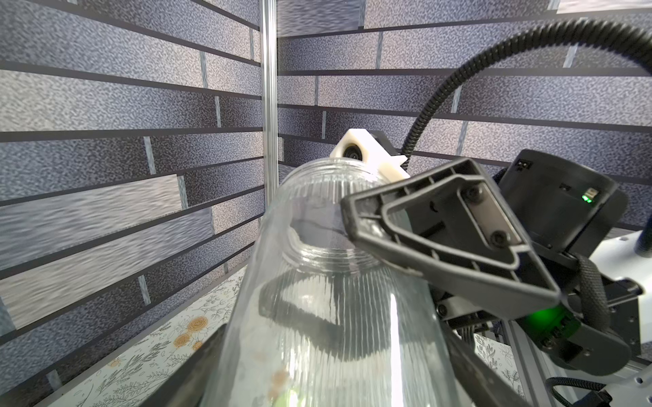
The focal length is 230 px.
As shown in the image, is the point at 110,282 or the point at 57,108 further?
the point at 110,282

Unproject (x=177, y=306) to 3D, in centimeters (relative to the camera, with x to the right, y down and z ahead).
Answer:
(-38.4, 24.5, 57.5)

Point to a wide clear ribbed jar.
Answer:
(328,316)

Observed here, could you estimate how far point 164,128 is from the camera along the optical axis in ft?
1.578

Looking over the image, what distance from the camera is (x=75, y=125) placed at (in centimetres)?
36.5

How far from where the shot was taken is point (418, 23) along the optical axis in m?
0.492

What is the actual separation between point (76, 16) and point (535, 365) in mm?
1006

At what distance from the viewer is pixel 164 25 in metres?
0.446

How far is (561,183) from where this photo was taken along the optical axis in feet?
0.476

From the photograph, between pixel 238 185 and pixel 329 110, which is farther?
pixel 238 185

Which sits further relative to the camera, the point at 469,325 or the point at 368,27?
the point at 368,27

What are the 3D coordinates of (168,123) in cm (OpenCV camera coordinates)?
(-34.3, -15.7, 48.6)

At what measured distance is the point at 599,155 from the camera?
1.404 feet

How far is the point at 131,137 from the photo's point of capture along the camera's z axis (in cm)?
43.4

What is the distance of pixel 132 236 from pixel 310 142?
0.477 metres

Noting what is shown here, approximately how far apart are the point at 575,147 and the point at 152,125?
0.831 m

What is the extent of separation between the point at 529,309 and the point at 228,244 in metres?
0.725

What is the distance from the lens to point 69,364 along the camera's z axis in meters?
0.409
